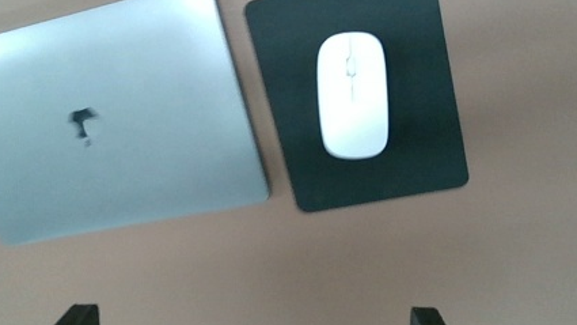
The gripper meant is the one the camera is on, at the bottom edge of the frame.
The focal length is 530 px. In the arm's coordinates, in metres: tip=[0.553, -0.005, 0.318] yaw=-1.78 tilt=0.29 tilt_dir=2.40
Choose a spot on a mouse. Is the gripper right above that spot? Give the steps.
Mouse: pixel (353, 72)
Where the gripper would land: (329, 75)
Gap right in the picture ~ 0.021 m
Gap up in the picture ~ 0.003 m
Picture right, in the arm's axes = (cos(yaw), sin(yaw)) = (cos(-1.78), sin(-1.78)) = (-0.208, -0.978)
Picture up, in the arm's axes = (-sin(yaw), cos(yaw)) = (0.978, -0.208)
Move = gap right * picture right + gap up * picture up = 0.021 * (-0.208, -0.978) + 0.003 * (0.978, -0.208) = (-0.001, -0.021) m
Target = tip + move = (0.553, -0.005) + (-0.001, -0.021) = (0.552, -0.026) m
Length of the move = sqrt((-0.001)**2 + (-0.021)**2) = 0.021 m
Lined up (within 0.02 m)? 0.021 >= 0.02, so no
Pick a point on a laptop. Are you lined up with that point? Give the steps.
Laptop: pixel (99, 117)
Where the gripper would land: (329, 75)
Gap right in the picture ~ -0.217 m
Gap up in the picture ~ -0.043 m
Picture right, in the arm's axes = (cos(yaw), sin(yaw)) = (cos(-1.78), sin(-1.78)) = (-0.208, -0.978)
Picture up, in the arm's axes = (-sin(yaw), cos(yaw)) = (0.978, -0.208)
Move = gap right * picture right + gap up * picture up = -0.217 * (-0.208, -0.978) + (-0.043) * (0.978, -0.208) = (0.003, 0.221) m
Target = tip + move = (0.553, -0.005) + (0.003, 0.221) = (0.556, 0.216) m
Length of the move = sqrt(0.003**2 + 0.221**2) = 0.221 m
Lined up (within 0.02 m)? 0.221 >= 0.02, so no
